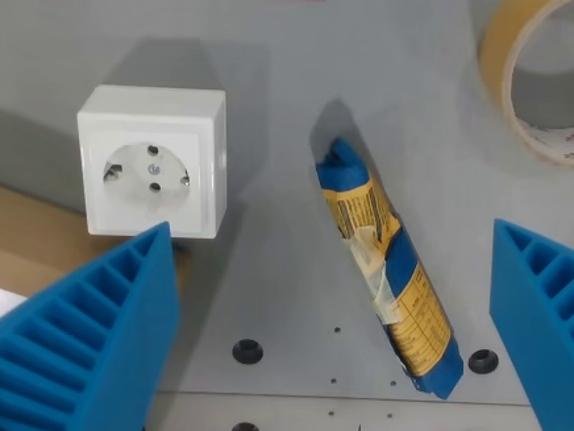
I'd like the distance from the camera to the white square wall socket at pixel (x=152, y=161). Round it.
15 inches, roughly.
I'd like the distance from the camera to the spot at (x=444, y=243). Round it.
17 inches, roughly.
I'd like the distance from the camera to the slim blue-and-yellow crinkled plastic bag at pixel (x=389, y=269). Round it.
16 inches, roughly.
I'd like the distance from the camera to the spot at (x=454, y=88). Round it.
16 inches, roughly.
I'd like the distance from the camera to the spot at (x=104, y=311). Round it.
5 inches, roughly.
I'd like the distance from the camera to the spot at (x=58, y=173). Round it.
17 inches, roughly.
